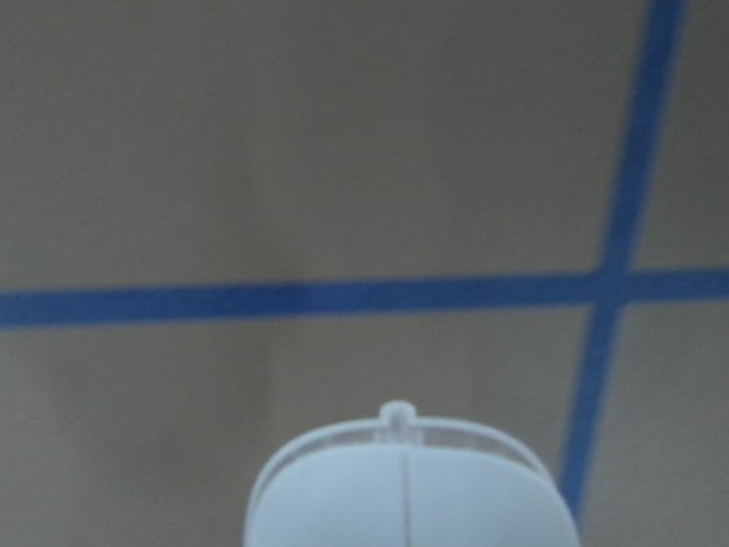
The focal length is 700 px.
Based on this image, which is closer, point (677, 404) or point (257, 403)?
point (257, 403)

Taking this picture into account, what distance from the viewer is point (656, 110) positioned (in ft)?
0.635

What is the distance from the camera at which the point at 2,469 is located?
0.660 ft

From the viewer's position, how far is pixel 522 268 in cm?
20.2

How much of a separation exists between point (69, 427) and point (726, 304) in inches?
7.92

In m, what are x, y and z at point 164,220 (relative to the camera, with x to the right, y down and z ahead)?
(-0.053, -0.014, 0.182)

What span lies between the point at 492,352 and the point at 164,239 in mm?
101

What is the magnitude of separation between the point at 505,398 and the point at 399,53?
0.356 feet

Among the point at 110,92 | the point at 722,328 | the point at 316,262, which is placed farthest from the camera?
the point at 722,328

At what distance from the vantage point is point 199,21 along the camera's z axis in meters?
0.168

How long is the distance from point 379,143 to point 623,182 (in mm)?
71

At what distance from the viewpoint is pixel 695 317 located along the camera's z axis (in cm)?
21.8

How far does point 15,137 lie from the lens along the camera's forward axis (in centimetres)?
17.4

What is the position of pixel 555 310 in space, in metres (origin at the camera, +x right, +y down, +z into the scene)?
(0.057, 0.011, 0.209)

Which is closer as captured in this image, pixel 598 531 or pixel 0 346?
pixel 0 346

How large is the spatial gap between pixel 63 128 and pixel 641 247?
162 millimetres

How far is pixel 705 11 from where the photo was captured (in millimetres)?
186

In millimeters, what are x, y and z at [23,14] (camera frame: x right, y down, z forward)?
(-80, -61, 162)

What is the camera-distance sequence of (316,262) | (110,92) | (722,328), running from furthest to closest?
(722,328)
(316,262)
(110,92)

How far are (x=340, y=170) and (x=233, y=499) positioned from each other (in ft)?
0.354

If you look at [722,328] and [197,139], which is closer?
[197,139]

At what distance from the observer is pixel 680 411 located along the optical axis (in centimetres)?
22.8

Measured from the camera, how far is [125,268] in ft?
0.616
